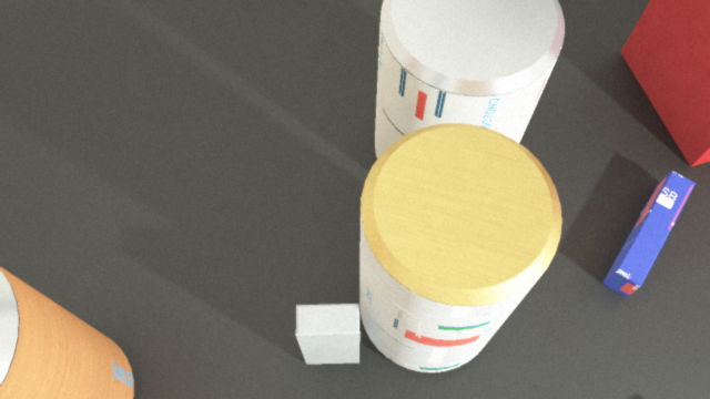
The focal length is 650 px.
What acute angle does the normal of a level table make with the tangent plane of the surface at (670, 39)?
About 0 degrees
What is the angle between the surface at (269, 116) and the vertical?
About 90 degrees
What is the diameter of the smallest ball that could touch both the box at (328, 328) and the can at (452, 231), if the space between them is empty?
About 0.004 m
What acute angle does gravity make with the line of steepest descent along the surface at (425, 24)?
About 90 degrees
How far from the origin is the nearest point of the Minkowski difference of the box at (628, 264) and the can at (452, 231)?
About 0.056 m
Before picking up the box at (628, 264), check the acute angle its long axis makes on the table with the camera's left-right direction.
About 55 degrees
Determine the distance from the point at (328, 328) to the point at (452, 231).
About 0.076 m
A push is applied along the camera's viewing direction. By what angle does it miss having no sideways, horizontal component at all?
About 25 degrees
